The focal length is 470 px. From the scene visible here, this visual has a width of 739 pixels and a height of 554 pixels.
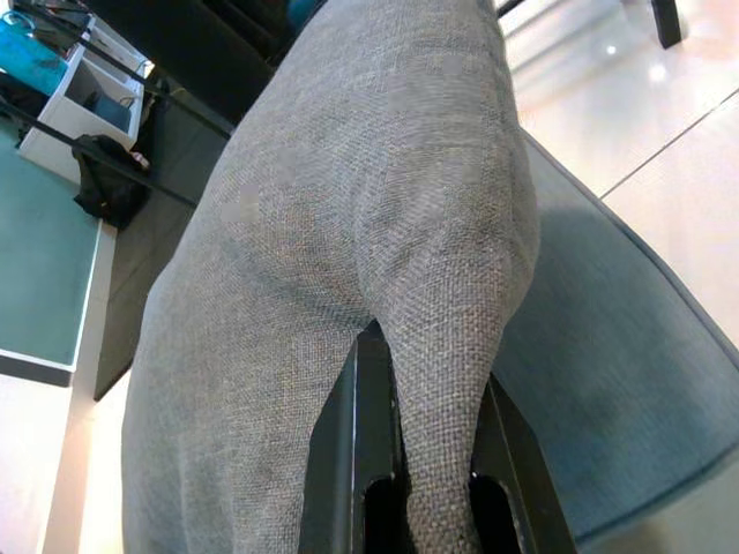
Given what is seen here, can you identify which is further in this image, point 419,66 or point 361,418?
point 419,66

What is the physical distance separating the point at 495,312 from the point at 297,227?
0.072 m

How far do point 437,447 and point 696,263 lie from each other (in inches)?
25.91

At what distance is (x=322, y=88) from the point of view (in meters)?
0.160

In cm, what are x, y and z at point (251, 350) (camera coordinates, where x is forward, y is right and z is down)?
(13.2, -3.4, 2.3)

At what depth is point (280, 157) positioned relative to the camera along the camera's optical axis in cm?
15.3

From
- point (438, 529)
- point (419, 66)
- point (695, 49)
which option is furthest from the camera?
point (695, 49)

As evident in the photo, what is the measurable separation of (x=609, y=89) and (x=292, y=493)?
2.888ft

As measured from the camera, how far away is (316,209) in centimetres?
12.8

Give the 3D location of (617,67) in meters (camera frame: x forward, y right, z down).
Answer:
(0.796, 0.423, -0.350)

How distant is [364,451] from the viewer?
6.4cm

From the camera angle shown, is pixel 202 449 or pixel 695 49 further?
pixel 695 49

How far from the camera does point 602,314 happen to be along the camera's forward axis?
27.1cm

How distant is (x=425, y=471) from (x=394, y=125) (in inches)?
3.35

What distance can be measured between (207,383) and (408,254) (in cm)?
9.1

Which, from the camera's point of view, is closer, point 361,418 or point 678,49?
point 361,418

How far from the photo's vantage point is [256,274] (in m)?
0.141

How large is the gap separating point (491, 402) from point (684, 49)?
897 millimetres

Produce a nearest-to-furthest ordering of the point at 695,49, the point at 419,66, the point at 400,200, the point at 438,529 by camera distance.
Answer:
the point at 438,529, the point at 400,200, the point at 419,66, the point at 695,49

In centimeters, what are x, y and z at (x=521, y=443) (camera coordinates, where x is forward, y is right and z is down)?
(6.8, 2.2, 2.5)

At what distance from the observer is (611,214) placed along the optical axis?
0.970 ft

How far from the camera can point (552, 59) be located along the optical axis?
2.954 feet

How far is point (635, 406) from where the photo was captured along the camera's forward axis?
0.249 m
